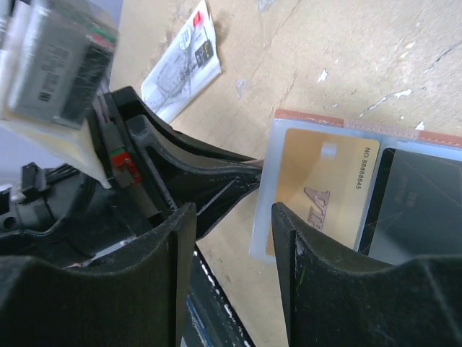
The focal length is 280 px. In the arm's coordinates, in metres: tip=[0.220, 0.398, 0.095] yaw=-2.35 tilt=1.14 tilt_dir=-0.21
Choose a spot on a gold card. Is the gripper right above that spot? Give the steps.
Gold card: pixel (326, 170)
Going straight down, the gripper lands at: (304, 199)
Gap right in the picture ≈ 0.014 m
Gap up in the picture ≈ 0.020 m
Picture right, in the arm's axes = (cos(yaw), sin(yaw)) = (cos(-2.35), sin(-2.35)) = (-0.703, -0.711)
Picture up, in the arm's axes = (-sin(yaw), cos(yaw)) = (0.711, -0.703)
Move = gap right · picture right + gap up · picture up = 0.014 · (-0.703, -0.711) + 0.020 · (0.711, -0.703) = (0.004, -0.024) m
New position = tip + move = (0.220, 0.398) + (0.004, -0.024) = (0.224, 0.374) m
Length of the move = √(0.004² + (-0.024)²) = 0.024 m
Lined up (within 0.02 m)? 0.024 ≥ 0.02, so no
